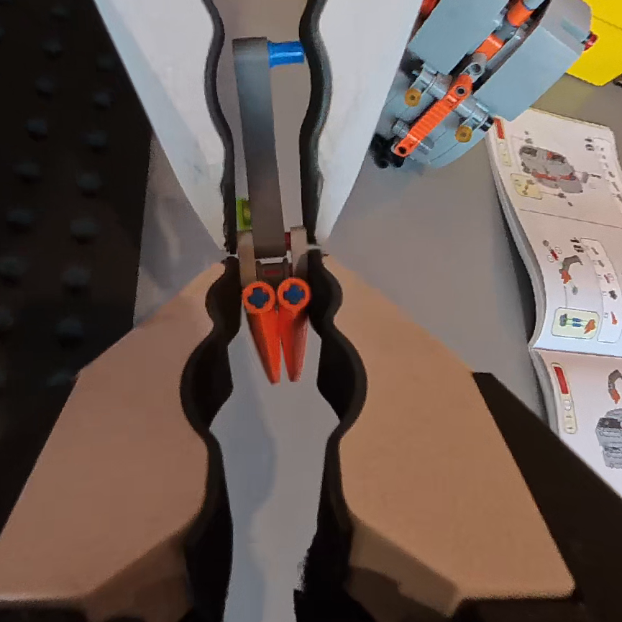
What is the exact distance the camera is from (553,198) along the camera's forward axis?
1.279 ft

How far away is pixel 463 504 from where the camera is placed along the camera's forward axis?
0.245ft

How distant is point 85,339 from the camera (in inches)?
8.54

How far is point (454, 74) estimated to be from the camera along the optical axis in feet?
0.922

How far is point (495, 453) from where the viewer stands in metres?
0.082

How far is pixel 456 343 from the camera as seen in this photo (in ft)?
1.059

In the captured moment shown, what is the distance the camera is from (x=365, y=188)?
0.332 metres

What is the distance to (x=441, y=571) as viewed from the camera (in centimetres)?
6.6
